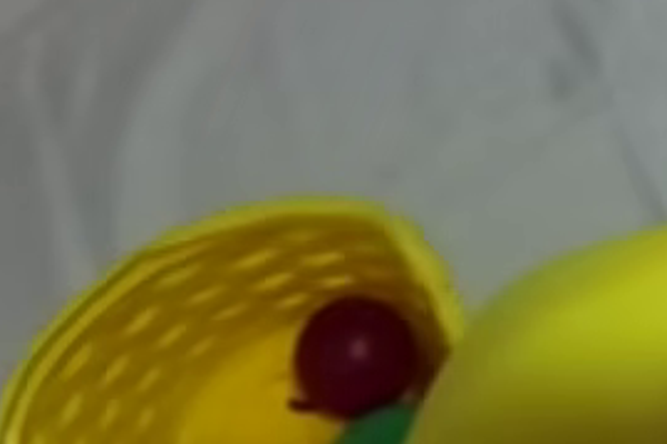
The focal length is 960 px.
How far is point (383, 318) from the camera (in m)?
0.38
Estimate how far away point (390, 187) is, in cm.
43.8
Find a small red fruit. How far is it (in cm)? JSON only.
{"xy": [358, 350], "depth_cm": 37.9}
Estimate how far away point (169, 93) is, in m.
0.47
